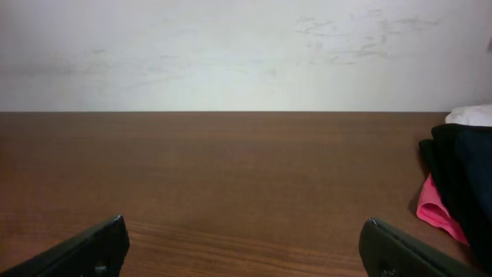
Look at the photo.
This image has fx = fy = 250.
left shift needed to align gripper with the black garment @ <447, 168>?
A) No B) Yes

A

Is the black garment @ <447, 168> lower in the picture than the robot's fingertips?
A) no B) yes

A

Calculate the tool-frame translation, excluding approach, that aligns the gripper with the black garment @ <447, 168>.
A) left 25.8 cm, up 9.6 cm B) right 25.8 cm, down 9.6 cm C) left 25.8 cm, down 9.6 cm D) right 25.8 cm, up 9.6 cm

B

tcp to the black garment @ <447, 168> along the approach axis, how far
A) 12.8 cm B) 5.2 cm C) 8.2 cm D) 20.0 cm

D

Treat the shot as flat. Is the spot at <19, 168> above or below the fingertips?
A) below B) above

B

